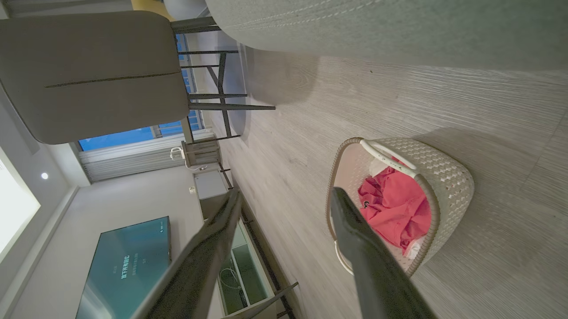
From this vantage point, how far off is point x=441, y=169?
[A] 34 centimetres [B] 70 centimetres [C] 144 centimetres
[A] 34 centimetres
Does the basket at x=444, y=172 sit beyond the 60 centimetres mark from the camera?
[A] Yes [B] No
[B] No
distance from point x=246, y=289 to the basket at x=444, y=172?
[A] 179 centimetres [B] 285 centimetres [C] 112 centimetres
[A] 179 centimetres
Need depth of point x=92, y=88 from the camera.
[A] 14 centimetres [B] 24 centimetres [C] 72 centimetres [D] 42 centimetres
[C] 72 centimetres
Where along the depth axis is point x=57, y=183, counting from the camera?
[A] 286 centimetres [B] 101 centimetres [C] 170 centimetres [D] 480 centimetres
[A] 286 centimetres
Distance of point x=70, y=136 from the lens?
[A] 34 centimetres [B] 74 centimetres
[B] 74 centimetres
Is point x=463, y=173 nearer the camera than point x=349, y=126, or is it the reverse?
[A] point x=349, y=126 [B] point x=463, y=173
[B] point x=463, y=173
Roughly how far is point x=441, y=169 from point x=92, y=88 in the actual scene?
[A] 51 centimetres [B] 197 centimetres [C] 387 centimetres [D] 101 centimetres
[D] 101 centimetres
